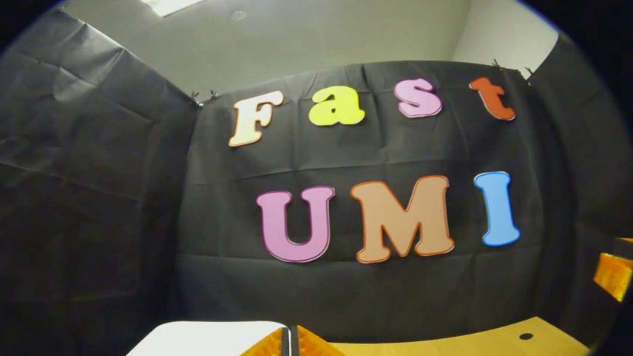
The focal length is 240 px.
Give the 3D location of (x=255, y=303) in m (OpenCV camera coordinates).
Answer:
(-0.228, 0.543, 0.756)

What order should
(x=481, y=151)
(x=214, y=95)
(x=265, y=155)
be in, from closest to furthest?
(x=481, y=151) → (x=265, y=155) → (x=214, y=95)

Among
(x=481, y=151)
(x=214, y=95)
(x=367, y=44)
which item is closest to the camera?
(x=481, y=151)

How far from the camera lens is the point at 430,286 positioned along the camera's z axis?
24.98 inches

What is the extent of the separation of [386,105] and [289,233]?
2.251ft

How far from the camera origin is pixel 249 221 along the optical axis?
0.87m

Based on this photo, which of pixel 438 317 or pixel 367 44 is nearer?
pixel 438 317

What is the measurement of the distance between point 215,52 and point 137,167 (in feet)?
5.88

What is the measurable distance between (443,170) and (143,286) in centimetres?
116.2

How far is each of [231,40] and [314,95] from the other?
4.861 ft

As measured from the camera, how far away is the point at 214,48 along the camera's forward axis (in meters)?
1.76

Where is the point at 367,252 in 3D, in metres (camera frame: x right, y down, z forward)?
(0.173, 0.273, 0.727)

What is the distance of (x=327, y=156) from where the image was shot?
871mm

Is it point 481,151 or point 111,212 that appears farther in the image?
point 481,151

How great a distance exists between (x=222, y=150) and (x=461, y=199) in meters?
1.00

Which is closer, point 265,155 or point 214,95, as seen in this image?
point 265,155

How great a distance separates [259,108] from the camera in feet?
3.48

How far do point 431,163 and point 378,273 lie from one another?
459 millimetres

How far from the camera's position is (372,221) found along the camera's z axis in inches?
29.40

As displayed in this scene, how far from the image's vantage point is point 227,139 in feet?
3.39

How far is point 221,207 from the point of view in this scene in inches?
36.33

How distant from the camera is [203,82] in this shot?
2.15 meters

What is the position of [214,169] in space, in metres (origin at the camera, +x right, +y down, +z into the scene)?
(-0.455, -0.055, 0.989)
